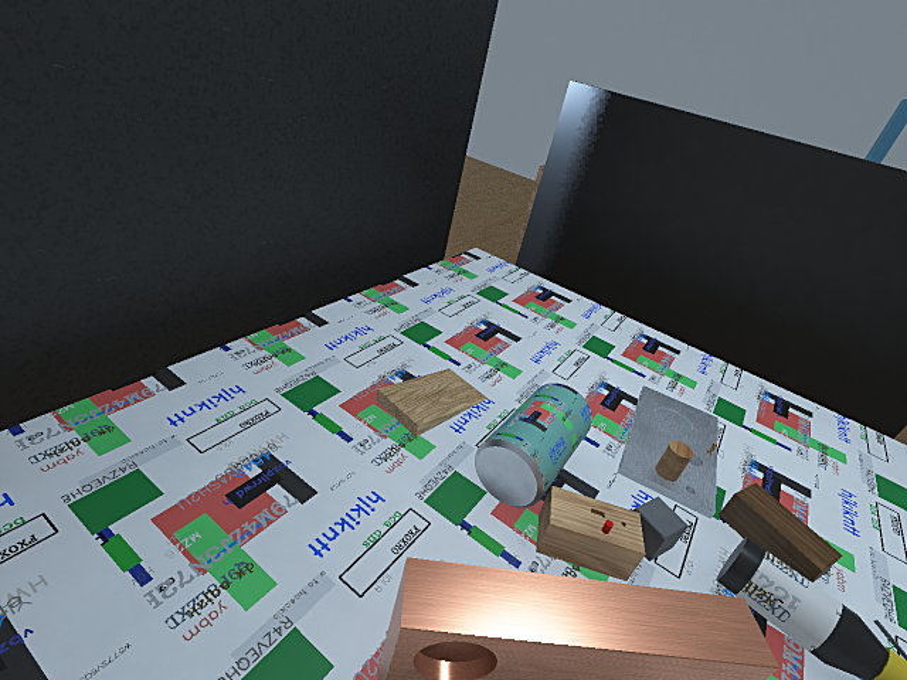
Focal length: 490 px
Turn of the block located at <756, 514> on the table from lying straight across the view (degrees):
61 deg
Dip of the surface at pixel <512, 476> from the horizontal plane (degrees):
90 deg
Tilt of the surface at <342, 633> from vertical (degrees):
90 deg
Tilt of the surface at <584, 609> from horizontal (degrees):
0 deg
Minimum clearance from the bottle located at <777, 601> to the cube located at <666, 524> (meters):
0.04 metres
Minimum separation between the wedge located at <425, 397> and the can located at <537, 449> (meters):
0.05 metres
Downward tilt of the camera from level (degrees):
32 deg
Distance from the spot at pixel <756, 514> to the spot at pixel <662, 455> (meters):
0.09 metres
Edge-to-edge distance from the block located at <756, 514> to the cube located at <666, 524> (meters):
0.08 metres
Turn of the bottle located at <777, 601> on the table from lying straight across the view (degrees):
44 deg
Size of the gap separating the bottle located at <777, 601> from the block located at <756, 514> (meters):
0.02 metres
